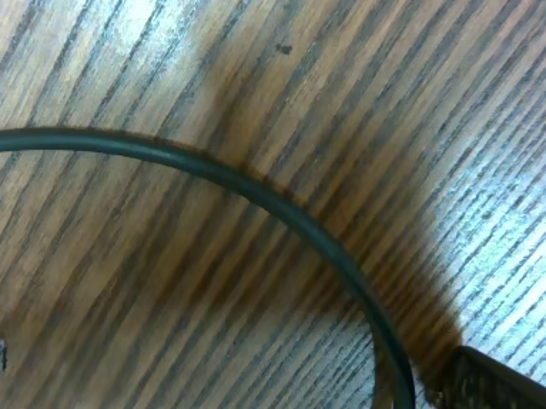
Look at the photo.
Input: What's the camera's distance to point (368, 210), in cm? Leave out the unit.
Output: 9.1
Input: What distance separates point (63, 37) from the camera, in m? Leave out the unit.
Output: 0.080
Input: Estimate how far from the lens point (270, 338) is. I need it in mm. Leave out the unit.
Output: 99
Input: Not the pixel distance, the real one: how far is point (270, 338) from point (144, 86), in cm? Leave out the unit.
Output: 5.8
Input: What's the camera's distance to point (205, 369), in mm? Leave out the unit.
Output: 102
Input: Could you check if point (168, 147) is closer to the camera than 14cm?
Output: Yes.
